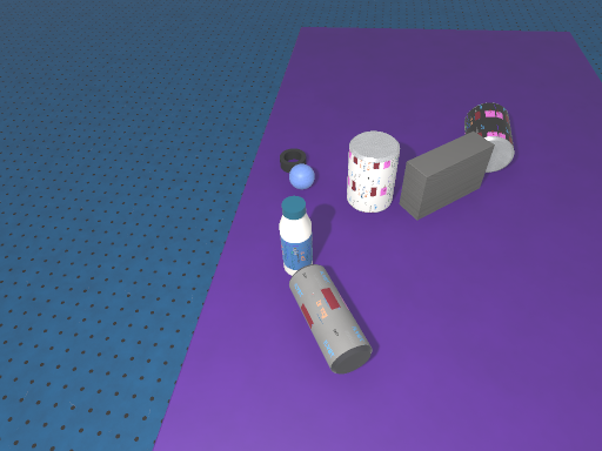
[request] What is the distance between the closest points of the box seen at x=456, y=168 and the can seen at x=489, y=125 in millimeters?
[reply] 11 millimetres
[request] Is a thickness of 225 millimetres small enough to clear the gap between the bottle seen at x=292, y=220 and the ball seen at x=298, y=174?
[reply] No
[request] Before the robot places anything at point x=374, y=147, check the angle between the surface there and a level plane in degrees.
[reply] 0°
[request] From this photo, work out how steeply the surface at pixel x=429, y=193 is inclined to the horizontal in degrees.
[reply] 90°
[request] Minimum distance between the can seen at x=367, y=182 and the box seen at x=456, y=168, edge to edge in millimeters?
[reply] 12 millimetres
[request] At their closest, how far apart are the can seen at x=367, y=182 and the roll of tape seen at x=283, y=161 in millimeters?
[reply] 97 millimetres
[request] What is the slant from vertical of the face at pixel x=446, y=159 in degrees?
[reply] 89°
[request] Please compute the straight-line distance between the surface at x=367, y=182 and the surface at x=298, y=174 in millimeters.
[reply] 123 millimetres
